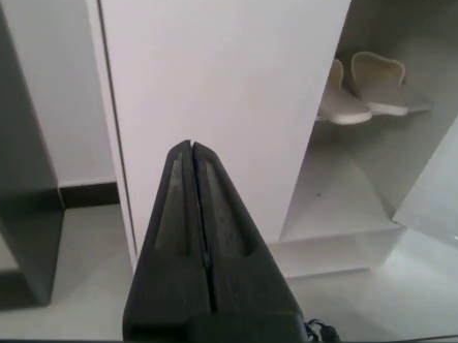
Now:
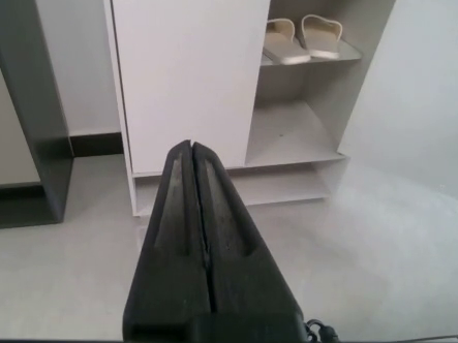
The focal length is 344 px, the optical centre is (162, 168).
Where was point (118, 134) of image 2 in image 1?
[115, 183]
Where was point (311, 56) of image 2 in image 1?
[373, 113]
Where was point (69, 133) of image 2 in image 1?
[58, 184]
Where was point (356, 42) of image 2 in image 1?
[422, 87]
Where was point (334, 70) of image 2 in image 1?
[389, 118]
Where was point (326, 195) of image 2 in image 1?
[373, 266]
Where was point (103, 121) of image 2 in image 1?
[102, 169]
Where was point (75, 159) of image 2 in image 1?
[67, 212]
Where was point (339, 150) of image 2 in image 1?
[395, 218]
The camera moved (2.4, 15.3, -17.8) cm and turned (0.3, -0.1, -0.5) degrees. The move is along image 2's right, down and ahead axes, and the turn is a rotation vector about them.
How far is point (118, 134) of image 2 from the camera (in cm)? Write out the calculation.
Match in image 1: (115, 183)
Lens distortion: small
Without the rotation = (115, 183) rotated by (-0.3, 0.1, 0.5) degrees = (115, 184)
Shift in y = 184 - 134 = 50 px
Pixels from centre = 184 - 168 = 16 px
Depth = (focal length * move down - pixels from centre * move ahead) / shift = (344 * 15.3 - 16 * (-17.8)) / 50 = (5263.2 - (-284.8)) / 50 = 5548 / 50 = 111.0 cm
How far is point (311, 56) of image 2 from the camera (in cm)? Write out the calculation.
Match in image 1: (373, 113)
Lens distortion: small
Without the rotation = (373, 113) rotated by (-0.3, 0.1, 0.5) degrees = (374, 117)
Shift in x = 374 - 311 = 63 px
Pixels from centre = 374 - 162 = 212 px
Depth = (focal length * move right - pixels from centre * move ahead) / shift = (344 * 2.4 - 212 * (-17.8)) / 63 = (825.6 - (-3773.6)) / 63 = 4599.2 / 63 = 73.0 cm
